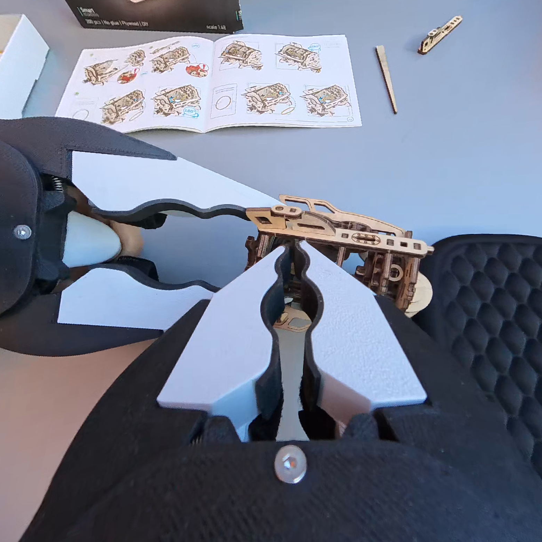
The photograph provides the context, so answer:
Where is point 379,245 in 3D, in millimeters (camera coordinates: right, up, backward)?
(51, 12, -128)

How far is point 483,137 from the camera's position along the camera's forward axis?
24.1cm

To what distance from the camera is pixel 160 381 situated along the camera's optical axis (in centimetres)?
7.2

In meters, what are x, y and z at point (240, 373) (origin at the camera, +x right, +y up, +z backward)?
(-0.007, -0.026, -0.072)

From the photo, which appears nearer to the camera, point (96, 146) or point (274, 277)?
point (274, 277)

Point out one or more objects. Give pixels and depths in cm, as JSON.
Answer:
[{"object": "wooden model", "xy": [340, 249], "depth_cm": 13.4}, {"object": "grey worktop", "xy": [467, 158], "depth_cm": 23.4}]

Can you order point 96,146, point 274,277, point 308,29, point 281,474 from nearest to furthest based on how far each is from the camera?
point 281,474 < point 274,277 < point 96,146 < point 308,29

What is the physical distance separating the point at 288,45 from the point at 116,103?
19.4 centimetres

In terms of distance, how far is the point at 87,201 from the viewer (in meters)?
0.146

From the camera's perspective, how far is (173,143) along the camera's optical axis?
273 millimetres

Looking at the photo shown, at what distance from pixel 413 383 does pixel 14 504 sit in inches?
9.17

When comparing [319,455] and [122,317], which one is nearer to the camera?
[319,455]

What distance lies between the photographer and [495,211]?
212 mm

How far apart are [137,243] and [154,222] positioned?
0.037 meters

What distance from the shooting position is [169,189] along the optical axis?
13.1 centimetres

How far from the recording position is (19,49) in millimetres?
307

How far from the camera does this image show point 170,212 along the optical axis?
0.166 m

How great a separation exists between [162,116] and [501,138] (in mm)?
317
